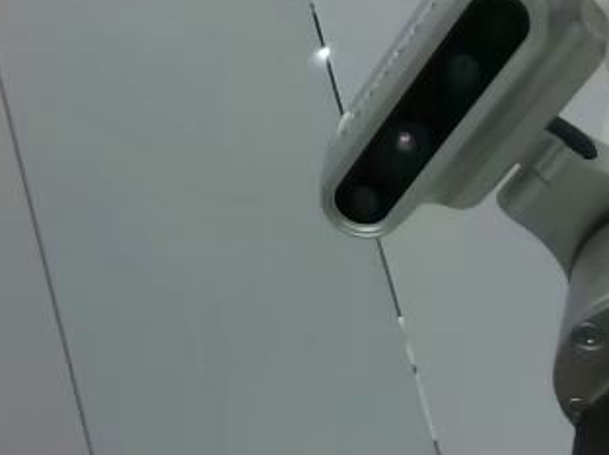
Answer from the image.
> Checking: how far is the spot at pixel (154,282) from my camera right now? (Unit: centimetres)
Around 70.0 centimeters.
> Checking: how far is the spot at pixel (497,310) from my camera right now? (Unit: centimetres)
Around 89.7 centimeters.
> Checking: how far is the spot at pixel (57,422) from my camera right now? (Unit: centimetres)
Around 60.1 centimeters.
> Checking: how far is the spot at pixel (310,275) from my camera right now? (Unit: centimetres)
Around 84.2 centimeters.
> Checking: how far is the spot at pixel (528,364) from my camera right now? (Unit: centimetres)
Around 89.1 centimeters.
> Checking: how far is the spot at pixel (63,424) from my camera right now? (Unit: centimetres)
Around 60.4 centimeters.
